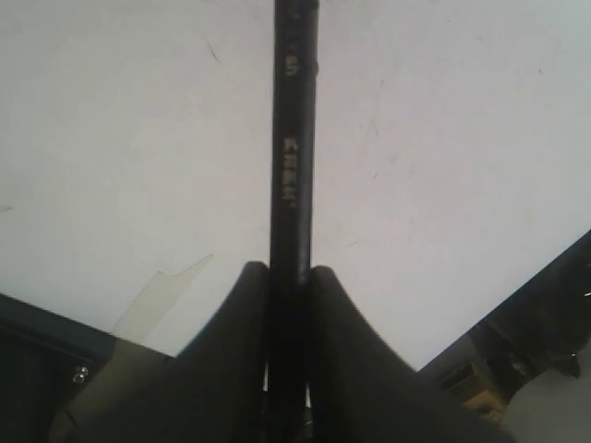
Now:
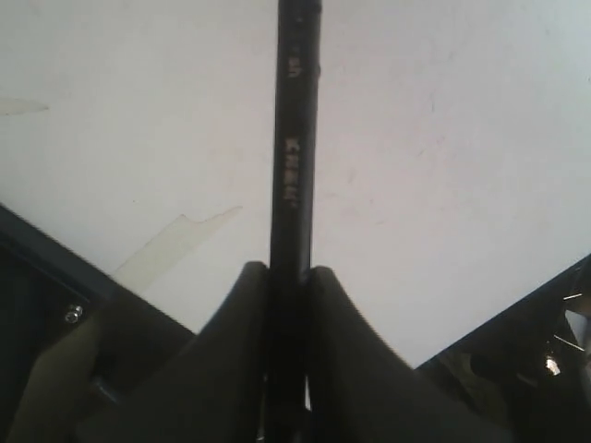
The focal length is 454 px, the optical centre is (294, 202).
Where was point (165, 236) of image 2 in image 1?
[149, 292]
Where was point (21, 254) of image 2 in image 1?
[22, 332]
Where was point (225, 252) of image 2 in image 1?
[209, 295]
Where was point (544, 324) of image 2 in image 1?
[557, 305]
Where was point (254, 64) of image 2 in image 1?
[187, 129]
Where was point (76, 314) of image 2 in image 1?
[82, 375]
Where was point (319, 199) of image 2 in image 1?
hidden
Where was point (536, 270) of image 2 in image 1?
[533, 258]
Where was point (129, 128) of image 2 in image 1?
[88, 208]
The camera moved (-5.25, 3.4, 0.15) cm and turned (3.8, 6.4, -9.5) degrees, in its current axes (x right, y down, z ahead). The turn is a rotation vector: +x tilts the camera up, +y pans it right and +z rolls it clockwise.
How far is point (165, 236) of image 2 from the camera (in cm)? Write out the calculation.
Match in image 1: (149, 292)
Lens distortion: small
Without the rotation = (149, 292) rotated by (-3.8, -6.4, 9.5) degrees = (72, 297)
Disparity in x = 72 − 165 = -93 px
Pixels from centre = 72 − 294 = -222 px
Depth = (focal length × move right − pixels from centre × move ahead) / disparity = (454 × (-5.25) − (-222) × 0.15) / (-93) = (-2383.5 − (-33.3)) / (-93) = -2350.2 / (-93) = 25.3 cm
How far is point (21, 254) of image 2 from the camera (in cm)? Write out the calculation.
Match in image 1: (22, 332)
Lens distortion: small
Without the rotation = (22, 332) rotated by (-3.8, -6.4, 9.5) degrees = (-81, 321)
Disparity in x = -81 − 21 = -102 px
Pixels from centre = -81 − 294 = -375 px
Depth = (focal length × move right − pixels from centre × move ahead) / disparity = (454 × (-5.25) − (-375) × 0.15) / (-102) = (-2383.5 − (-56.25)) / (-102) = -2327.25 / (-102) = 22.8 cm
